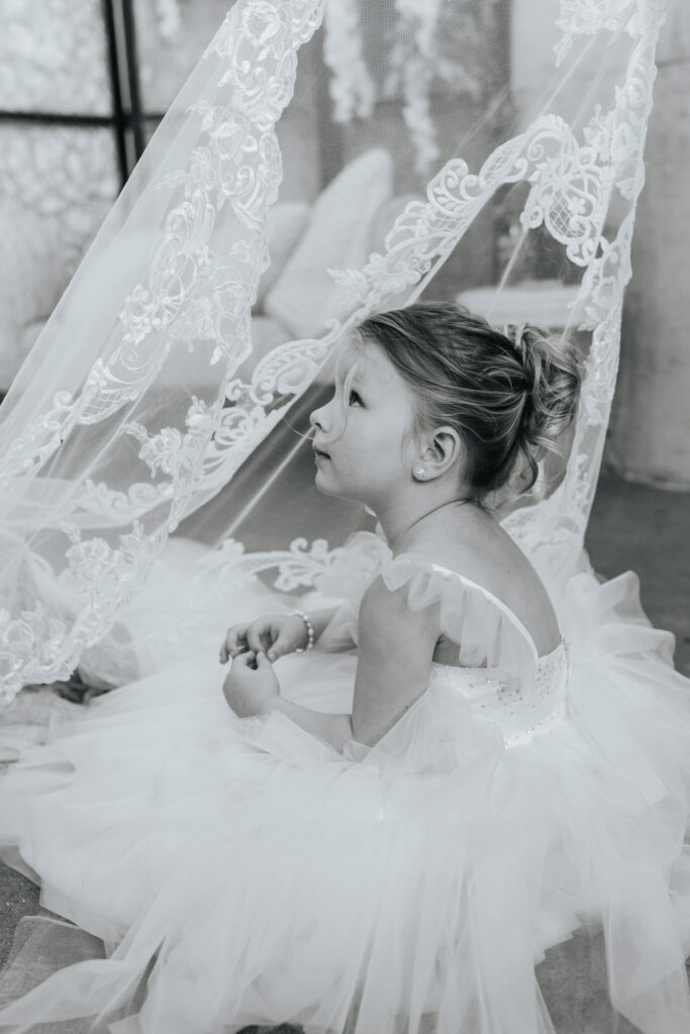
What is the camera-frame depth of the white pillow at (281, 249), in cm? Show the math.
Edge pixels: (298, 203), (254, 313)
Real span parallel to the image plane: about 17.8 cm
Span in the image = sqrt((298 - 254)^2 + (313 - 203)^2) = 118 px
Focal length: about 1020 px
Depth = focal length * real span / span in the image = 1020 * 17.8 / 118 = 153.9 cm
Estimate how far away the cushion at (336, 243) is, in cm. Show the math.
Edge pixels: (383, 149), (286, 331)
Real span parallel to the image plane: about 31.3 cm
Span in the image = sqrt((383 - 286)^2 + (331 - 149)^2) = 206 px
Depth = focal length * real span / span in the image = 1020 * 31.3 / 206 = 155.0 cm
